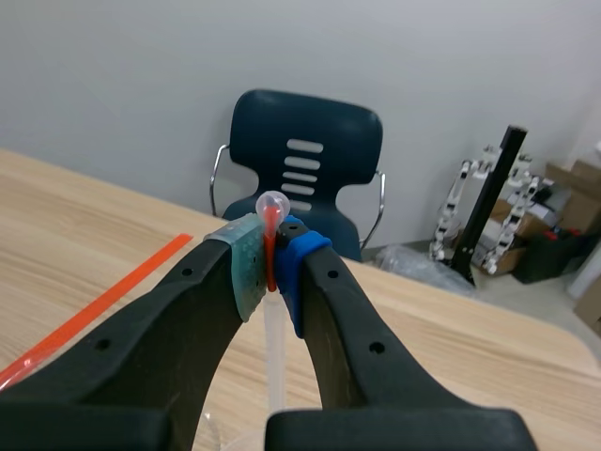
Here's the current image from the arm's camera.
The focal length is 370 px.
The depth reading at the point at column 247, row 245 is 4.3 inches.
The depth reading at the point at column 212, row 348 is 3.7 inches.
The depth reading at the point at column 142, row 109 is 42.4 inches.
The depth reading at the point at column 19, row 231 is 18.2 inches.
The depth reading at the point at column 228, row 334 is 4.0 inches.
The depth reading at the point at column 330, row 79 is 47.7 inches.
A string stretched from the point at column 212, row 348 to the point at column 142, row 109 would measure 45.1 inches.
